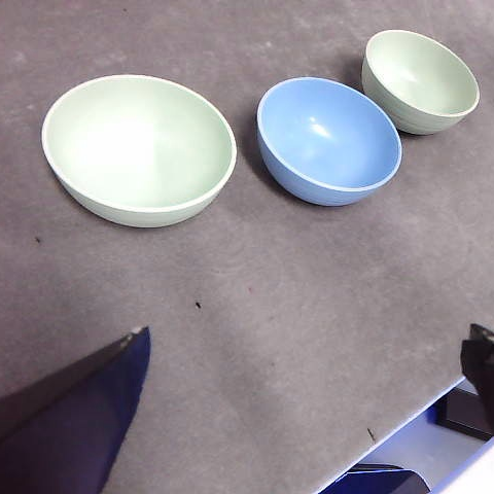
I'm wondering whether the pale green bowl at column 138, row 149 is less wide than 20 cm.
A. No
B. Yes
B
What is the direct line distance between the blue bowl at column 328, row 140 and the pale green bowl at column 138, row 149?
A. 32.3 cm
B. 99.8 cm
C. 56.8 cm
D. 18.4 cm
D
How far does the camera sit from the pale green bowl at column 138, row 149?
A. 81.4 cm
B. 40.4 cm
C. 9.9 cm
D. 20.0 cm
B
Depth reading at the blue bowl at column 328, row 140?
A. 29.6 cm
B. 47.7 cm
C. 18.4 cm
B
